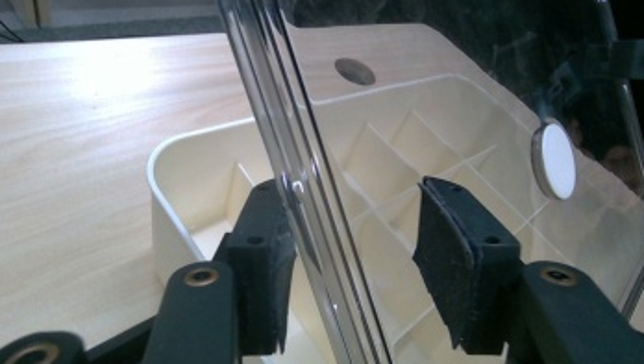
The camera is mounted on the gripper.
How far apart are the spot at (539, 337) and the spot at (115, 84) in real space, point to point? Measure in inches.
About 12.9 inches.

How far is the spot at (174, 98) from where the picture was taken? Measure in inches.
About 12.6 inches.

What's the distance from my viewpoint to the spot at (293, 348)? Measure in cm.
About 21.8 centimeters.

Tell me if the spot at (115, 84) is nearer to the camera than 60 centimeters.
Yes.

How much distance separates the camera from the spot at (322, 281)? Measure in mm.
About 83 millimeters.

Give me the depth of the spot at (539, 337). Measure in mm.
About 61 millimeters.

